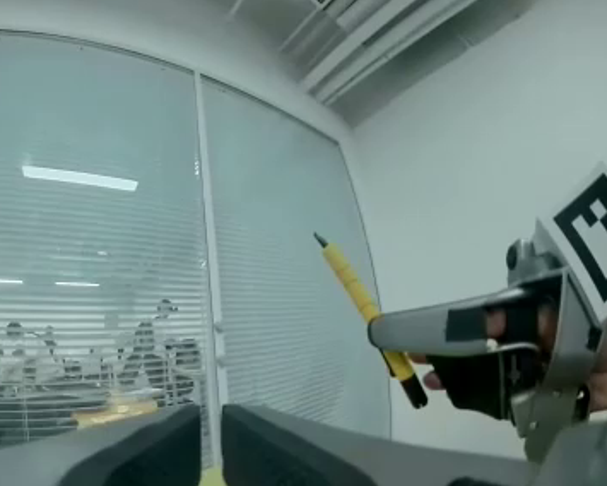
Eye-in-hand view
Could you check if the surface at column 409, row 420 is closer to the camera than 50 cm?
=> no
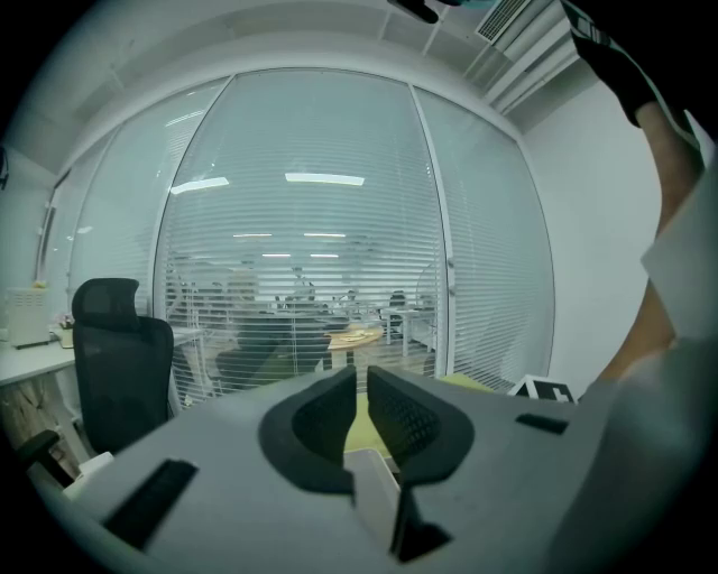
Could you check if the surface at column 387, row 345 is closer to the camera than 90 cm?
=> yes
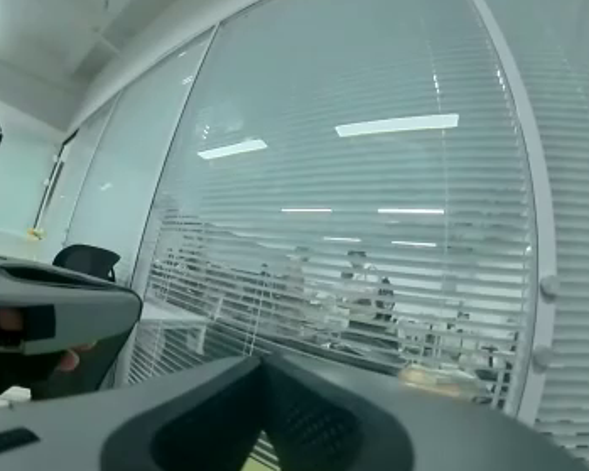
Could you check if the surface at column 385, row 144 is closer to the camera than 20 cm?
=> no
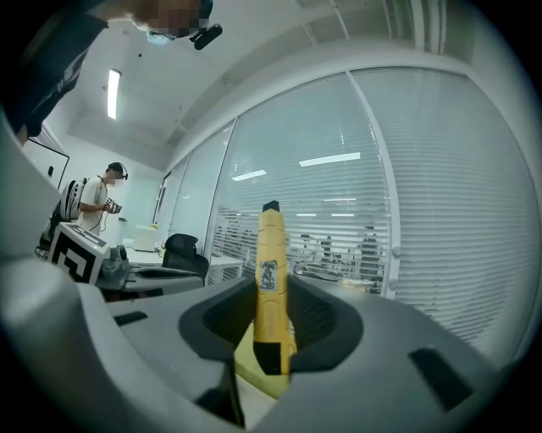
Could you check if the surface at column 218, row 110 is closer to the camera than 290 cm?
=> yes
